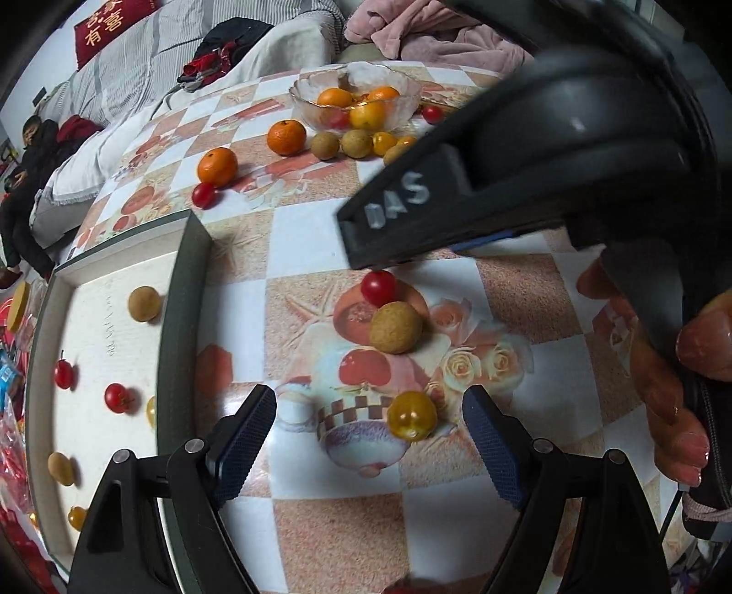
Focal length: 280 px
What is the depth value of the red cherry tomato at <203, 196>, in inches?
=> 7.5
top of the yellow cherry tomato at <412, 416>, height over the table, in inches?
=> 0.8
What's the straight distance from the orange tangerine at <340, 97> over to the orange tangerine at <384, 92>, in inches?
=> 1.8
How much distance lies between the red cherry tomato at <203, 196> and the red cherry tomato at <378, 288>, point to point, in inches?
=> 6.7
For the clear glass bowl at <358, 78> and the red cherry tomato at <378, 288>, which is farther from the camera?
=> clear glass bowl
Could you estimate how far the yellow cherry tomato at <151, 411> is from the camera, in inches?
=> 4.4
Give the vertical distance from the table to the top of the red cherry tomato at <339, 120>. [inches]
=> 1.5
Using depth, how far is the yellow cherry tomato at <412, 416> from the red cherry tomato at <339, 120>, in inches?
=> 8.9
